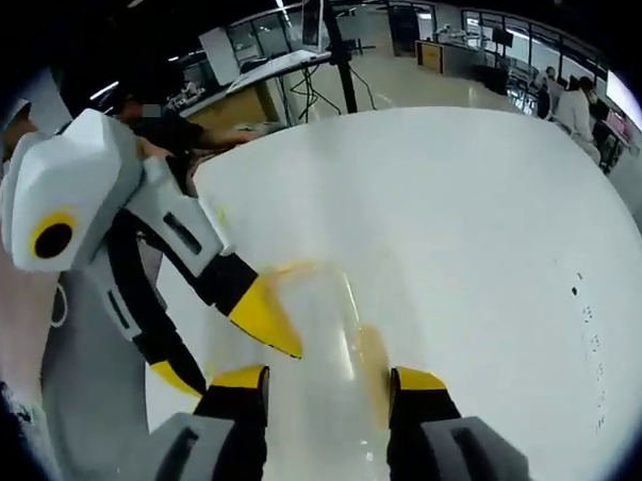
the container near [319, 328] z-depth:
7.8 inches.
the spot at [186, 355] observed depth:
4.4 inches.
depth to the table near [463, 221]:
9.1 inches.
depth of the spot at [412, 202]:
10.4 inches.
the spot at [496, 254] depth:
7.7 inches.
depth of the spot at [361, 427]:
5.4 inches.
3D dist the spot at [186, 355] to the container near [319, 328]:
4.8 inches.
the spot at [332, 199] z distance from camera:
11.5 inches.
